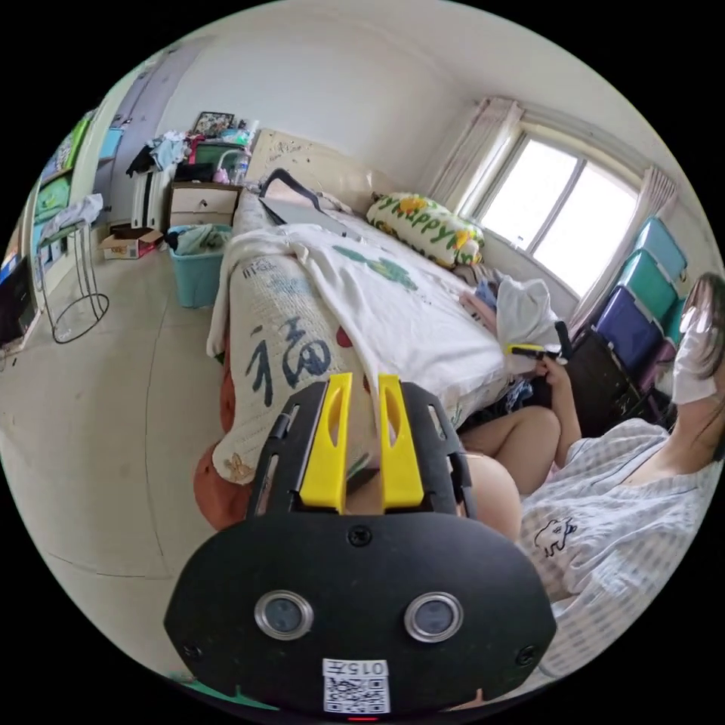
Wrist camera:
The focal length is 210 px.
**Need the closer of the spot at pixel (405, 212) and the spot at pixel (308, 312) to the camera.**
the spot at pixel (308, 312)

**What distance is the spot at pixel (509, 382) from the camera at?**
about 58.7 centimeters

**So how far away from us is the spot at pixel (215, 282) in this picture?**
about 73.0 centimeters

**Work out how far the spot at pixel (447, 397) is from the camera's viewpoint.**
about 26.2 centimeters

**Which of these is closer to the viewer: the spot at pixel (263, 353) or the spot at pixel (289, 229)?**
the spot at pixel (263, 353)

**The spot at pixel (263, 353) to the spot at pixel (289, 229), how far?**
about 49.4 centimeters

